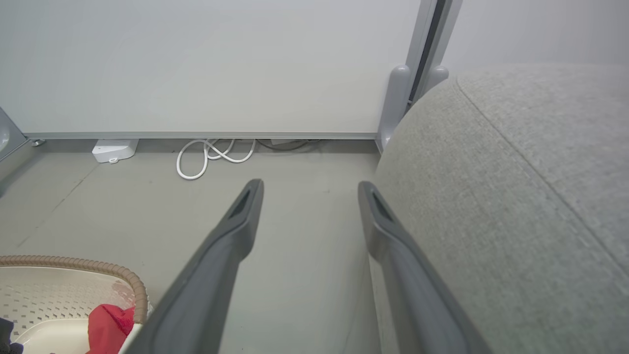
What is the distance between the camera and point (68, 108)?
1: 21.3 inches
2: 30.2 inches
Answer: 1
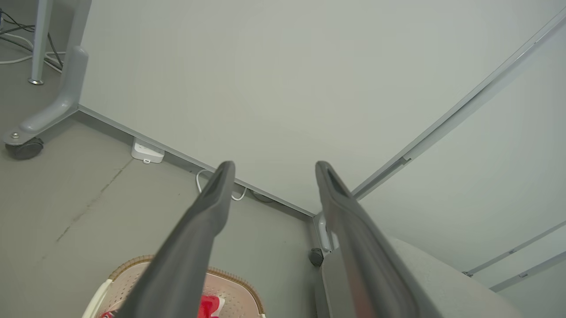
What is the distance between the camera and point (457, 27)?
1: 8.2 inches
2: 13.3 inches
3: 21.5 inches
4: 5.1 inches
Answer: 3
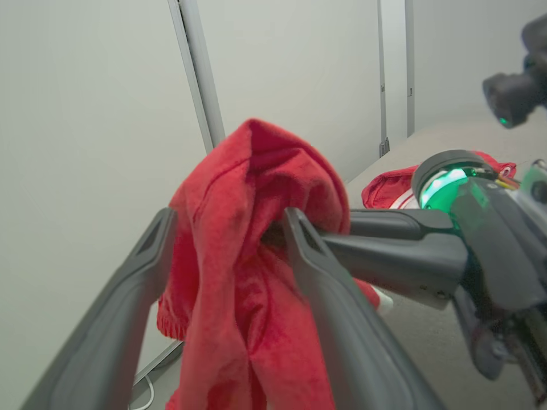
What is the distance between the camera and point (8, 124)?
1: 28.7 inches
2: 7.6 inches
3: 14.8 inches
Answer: 3
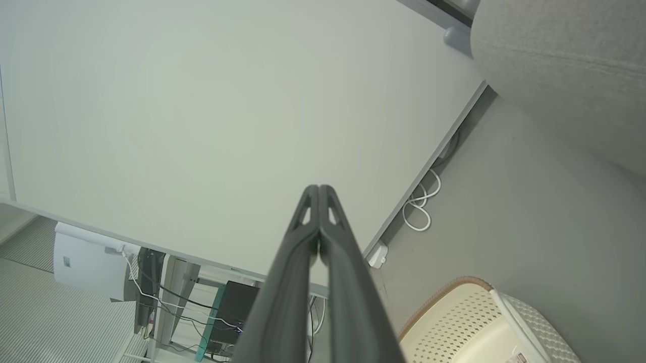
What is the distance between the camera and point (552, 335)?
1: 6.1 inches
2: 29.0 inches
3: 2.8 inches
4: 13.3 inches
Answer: 4
